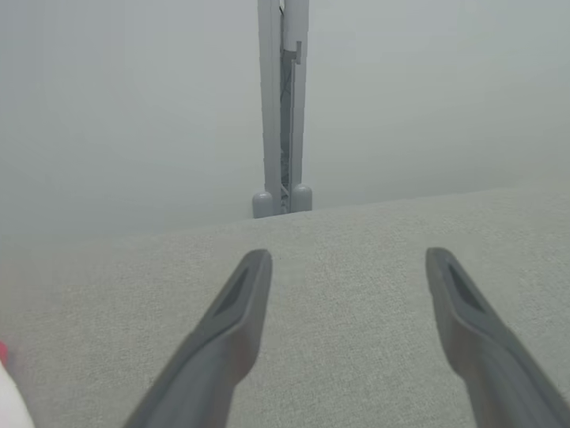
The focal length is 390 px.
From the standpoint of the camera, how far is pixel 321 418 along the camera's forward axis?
0.786 feet

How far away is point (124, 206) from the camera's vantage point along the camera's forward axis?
68.7cm

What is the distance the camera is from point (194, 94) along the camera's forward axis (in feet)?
2.010

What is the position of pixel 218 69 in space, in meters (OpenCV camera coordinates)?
(-0.094, -0.211, 0.600)

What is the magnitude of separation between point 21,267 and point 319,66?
478 millimetres

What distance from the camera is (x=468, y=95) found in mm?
713

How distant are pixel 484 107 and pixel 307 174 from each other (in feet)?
1.262

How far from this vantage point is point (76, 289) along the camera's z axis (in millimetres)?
355

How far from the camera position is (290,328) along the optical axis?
0.988 feet

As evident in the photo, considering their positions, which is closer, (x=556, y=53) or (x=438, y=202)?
(x=438, y=202)

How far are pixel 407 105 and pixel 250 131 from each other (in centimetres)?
29.1

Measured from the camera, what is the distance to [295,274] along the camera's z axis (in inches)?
14.06

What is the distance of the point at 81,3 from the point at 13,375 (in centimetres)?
44.5

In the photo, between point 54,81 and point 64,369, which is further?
point 54,81

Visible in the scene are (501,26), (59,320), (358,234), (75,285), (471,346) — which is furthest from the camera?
(501,26)

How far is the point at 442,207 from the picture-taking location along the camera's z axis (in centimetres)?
46.6

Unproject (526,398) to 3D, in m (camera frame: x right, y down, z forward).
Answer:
(0.039, 0.030, 0.055)

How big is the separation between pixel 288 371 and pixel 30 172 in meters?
0.540

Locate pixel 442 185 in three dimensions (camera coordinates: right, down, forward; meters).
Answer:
(0.347, -0.064, 0.819)

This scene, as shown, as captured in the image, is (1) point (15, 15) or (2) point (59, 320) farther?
(1) point (15, 15)

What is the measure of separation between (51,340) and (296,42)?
0.501 meters

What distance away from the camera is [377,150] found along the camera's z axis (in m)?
0.740

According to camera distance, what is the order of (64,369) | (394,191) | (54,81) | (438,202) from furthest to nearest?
1. (394,191)
2. (54,81)
3. (438,202)
4. (64,369)
